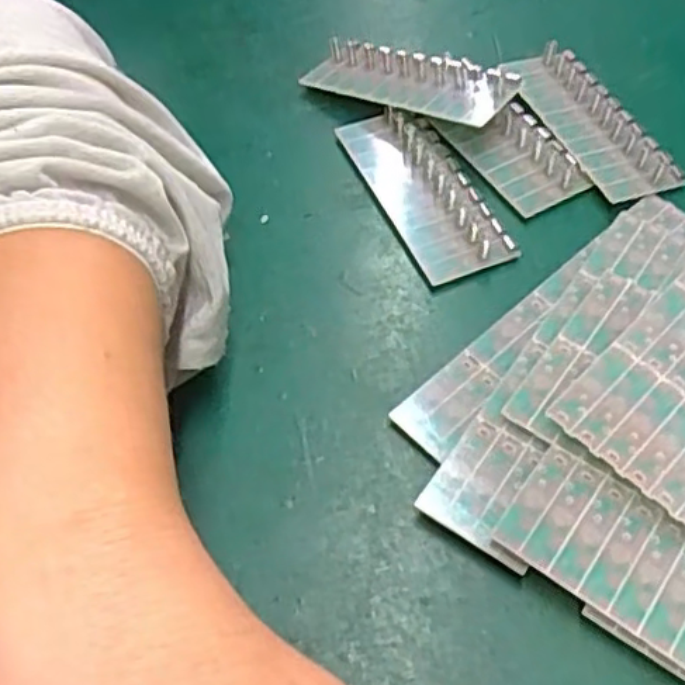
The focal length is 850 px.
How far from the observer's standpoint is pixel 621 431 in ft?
0.722

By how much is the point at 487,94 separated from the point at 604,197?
5.6 centimetres

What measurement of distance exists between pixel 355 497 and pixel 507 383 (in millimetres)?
54

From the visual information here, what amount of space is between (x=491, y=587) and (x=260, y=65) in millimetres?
222

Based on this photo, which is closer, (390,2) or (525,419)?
(525,419)

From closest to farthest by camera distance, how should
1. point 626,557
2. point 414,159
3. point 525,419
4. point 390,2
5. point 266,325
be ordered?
point 626,557 → point 525,419 → point 266,325 → point 414,159 → point 390,2

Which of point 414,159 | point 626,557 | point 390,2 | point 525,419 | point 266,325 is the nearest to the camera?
point 626,557

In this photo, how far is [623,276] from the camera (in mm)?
262

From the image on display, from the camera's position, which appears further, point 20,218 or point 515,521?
point 515,521

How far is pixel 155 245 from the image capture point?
7.90 inches

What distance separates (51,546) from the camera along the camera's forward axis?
12.8cm

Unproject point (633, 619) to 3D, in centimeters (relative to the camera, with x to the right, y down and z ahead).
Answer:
(6.9, 6.5, 20.1)

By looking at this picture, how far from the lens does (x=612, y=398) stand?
0.226 meters

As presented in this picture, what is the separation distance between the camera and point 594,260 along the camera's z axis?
0.267m

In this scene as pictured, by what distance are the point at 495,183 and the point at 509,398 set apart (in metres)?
0.090

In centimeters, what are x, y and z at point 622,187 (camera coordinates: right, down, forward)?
(9.6, -5.3, 28.8)

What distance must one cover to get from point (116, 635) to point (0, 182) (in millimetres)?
108

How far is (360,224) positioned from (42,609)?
0.621 feet

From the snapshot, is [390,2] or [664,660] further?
[390,2]

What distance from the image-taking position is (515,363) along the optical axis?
9.67 inches

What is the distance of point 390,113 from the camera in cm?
30.7

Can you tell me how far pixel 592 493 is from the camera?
218 mm

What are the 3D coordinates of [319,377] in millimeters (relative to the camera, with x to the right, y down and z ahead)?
(-7, 10, 252)
